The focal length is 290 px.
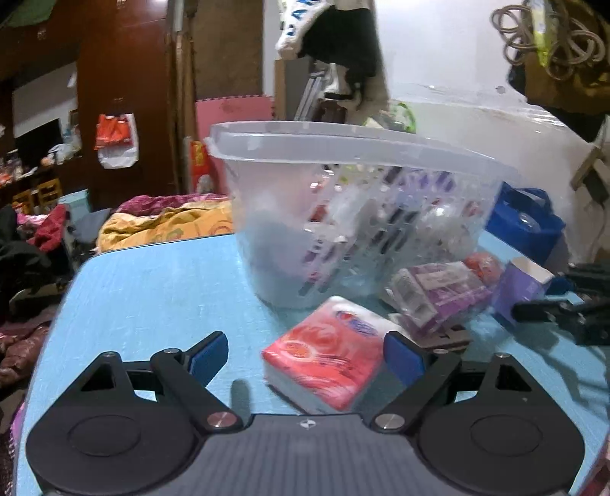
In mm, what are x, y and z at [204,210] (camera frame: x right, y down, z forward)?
(-385, -233, 1022)

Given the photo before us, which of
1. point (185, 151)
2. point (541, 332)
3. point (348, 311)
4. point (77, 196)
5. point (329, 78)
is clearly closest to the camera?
point (348, 311)

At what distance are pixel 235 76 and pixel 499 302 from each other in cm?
283.7

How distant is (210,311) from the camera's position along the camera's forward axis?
0.211m

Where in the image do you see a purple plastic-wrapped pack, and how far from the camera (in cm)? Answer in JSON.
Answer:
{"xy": [439, 294], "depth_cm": 16.2}

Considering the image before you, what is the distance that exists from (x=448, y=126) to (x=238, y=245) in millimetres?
933

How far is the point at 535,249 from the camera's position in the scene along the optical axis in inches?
20.39

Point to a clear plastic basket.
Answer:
(343, 141)

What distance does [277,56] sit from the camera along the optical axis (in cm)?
219.3

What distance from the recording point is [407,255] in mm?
233

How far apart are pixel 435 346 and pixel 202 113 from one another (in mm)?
2698

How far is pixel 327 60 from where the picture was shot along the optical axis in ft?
3.278

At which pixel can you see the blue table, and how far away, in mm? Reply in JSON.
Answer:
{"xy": [153, 290], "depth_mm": 227}

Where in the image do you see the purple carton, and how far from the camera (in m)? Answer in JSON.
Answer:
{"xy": [522, 290], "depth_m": 0.184}

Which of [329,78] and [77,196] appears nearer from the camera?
[329,78]

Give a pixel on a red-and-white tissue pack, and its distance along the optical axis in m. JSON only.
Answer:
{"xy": [324, 363], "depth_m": 0.133}

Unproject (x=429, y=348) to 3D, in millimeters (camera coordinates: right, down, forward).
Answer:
(83, 51, 173)

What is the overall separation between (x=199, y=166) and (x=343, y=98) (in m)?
1.487

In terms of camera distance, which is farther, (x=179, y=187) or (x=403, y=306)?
(x=179, y=187)

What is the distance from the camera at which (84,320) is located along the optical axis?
184 millimetres

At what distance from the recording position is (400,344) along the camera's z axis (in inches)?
4.72

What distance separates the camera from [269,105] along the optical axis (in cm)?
237.7
